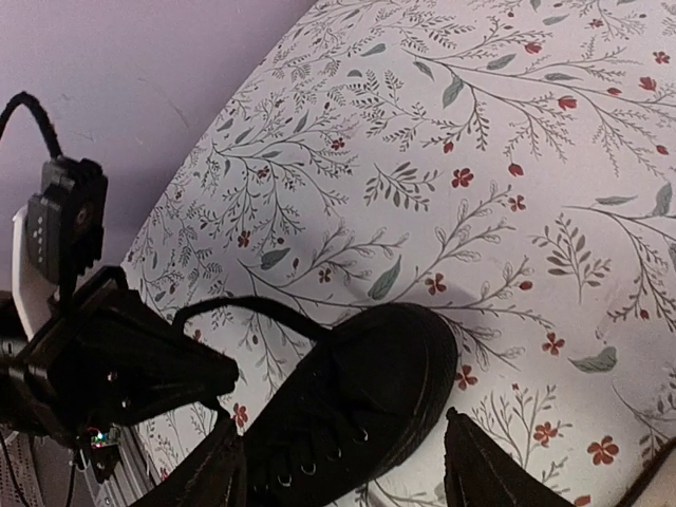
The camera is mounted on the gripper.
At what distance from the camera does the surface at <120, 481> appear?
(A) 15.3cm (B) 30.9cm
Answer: (B) 30.9cm
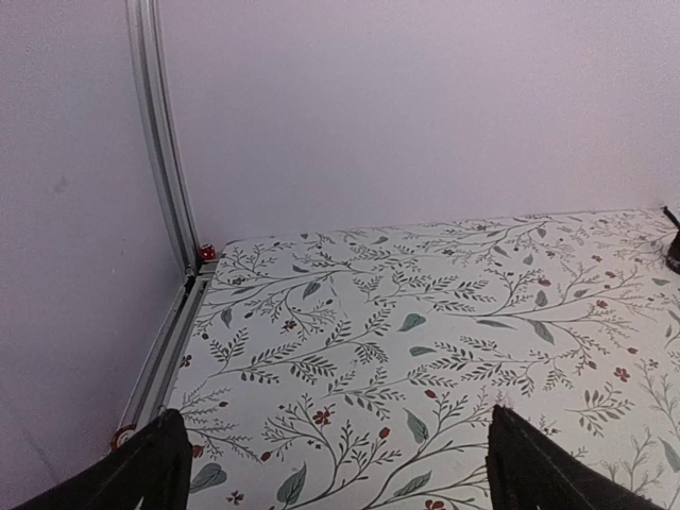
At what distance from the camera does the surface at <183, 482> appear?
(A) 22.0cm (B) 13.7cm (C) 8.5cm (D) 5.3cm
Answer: (C) 8.5cm
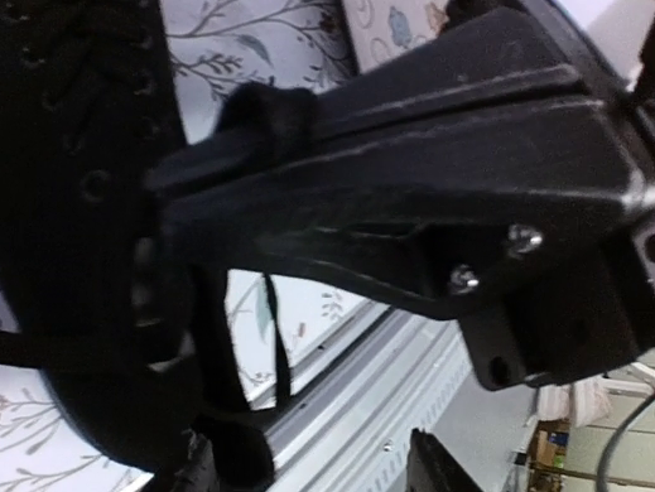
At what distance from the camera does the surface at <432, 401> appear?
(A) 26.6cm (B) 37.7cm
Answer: (B) 37.7cm
